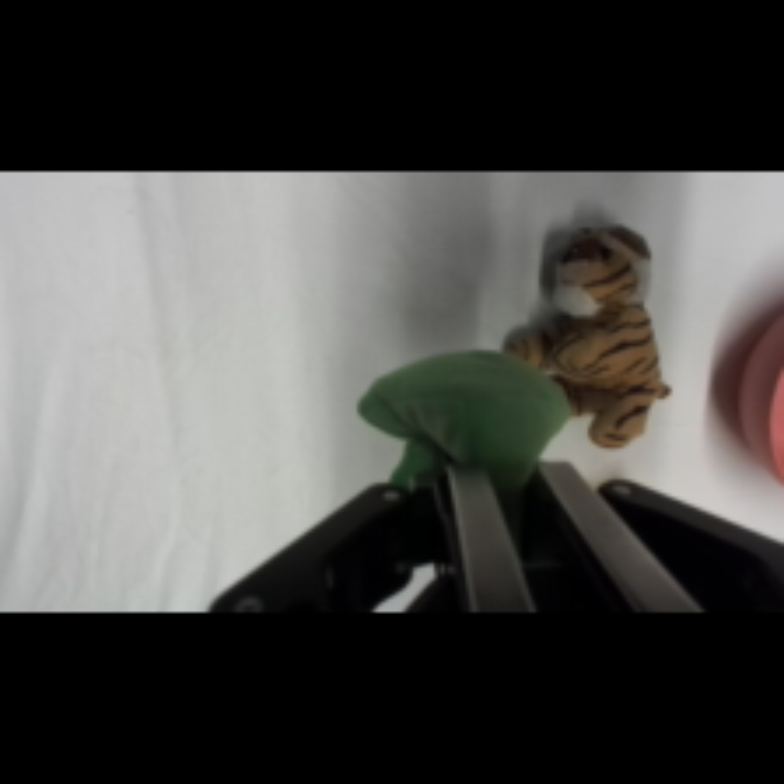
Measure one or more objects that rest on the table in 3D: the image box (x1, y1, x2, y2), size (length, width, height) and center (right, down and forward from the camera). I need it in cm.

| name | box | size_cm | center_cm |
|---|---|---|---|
| tiger plush toy | [508, 228, 672, 448] | [12.6, 7.9, 7.2] | [12.3, -3.6, 27.7] |

